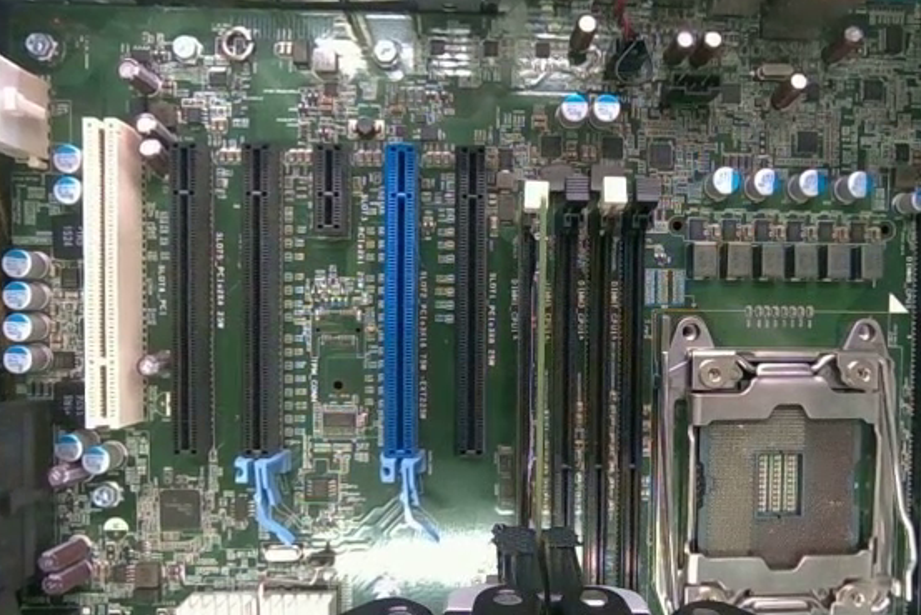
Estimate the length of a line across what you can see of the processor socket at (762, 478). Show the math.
Physical size ≈ 7.7 cm
Endpoints: (655, 476), (903, 481)
Size in pixels = √((903 − 655)² + (481 − 476)²) = 248 px
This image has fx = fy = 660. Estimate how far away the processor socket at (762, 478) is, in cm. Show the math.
Distance = focal length × physical size ÷ size in pixels = 660 × 7.7 ÷ 248 = 20.5 cm
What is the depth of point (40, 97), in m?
0.186
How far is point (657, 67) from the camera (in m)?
0.199
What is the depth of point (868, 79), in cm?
20.3
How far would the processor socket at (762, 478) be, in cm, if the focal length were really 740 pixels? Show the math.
Distance = focal length × physical size ÷ size in pixels = 740 × 7.7 ÷ 248 = 23.0 cm
